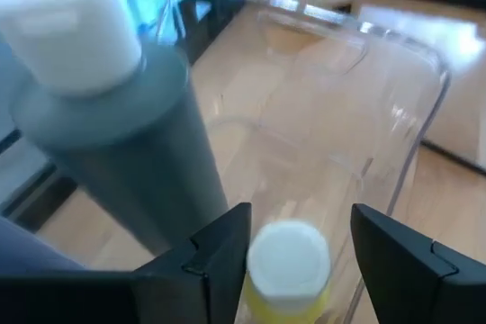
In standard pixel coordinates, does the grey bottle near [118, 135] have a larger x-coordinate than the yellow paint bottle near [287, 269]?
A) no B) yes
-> A
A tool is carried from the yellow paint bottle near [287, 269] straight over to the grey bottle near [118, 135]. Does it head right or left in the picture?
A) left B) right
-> A
